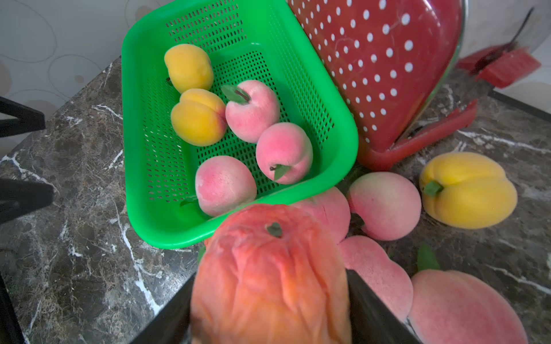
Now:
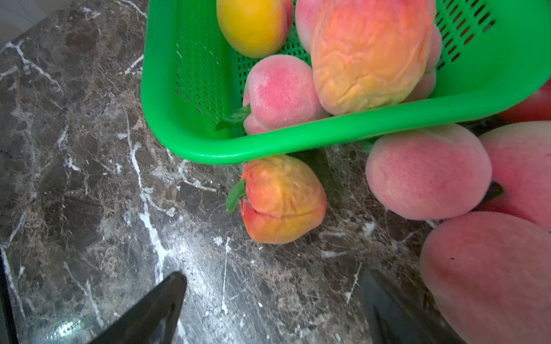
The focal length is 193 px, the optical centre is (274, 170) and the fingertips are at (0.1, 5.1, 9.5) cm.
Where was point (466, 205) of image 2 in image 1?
[342, 234]
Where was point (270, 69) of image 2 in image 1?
[204, 174]
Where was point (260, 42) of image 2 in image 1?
[206, 140]
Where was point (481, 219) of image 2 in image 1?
[356, 242]
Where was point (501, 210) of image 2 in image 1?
[363, 233]
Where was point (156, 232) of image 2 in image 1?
[150, 293]
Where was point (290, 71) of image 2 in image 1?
[216, 176]
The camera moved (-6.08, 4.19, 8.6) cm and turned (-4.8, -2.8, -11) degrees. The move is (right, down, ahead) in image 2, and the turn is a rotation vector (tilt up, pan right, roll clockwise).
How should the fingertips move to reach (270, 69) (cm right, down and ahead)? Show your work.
In image 1: (204, 174)
Lens distortion: small, but non-square pixels can throw off triangulation
Depth by eye ≈ 14.7 cm
Right of the camera ≈ -0.3 cm
Down from the camera ≈ -7.2 cm
From the fingertips = (right, down, depth) - fingertips = (-0.3, -7.2, 14.7) - (0.1, 5.1, 9.5) = (-0.4, -12.3, 5.2) cm
Would closing now pinch that exact spot? no
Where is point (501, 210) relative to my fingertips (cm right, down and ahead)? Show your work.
In image 1: (363, 233)
Lens distortion: small
Corrected for the turn = (363, 233) rotated by (4.8, 2.8, 11) degrees = (360, 233)
Shift in x = 360 - 501 = -141 px
Pixels from centre = 360 - 274 = 86 px
Depth = (focal length · move right - pixels from centre · move ahead) / shift = (193 · (-6.08) - 86 · 8.6) / (-141) = (-1173.44 - 739.6) / (-141) = -1913.04 / (-141) = 13.6 cm
Right of the camera ≈ 16.0 cm
Down from the camera ≈ 2.6 cm
From the fingertips = (right, down, depth) - fingertips = (16.0, 2.6, 13.6) - (0.1, 5.1, 9.5) = (15.9, -2.5, 4.1) cm
Would closing now pinch that exact spot? no
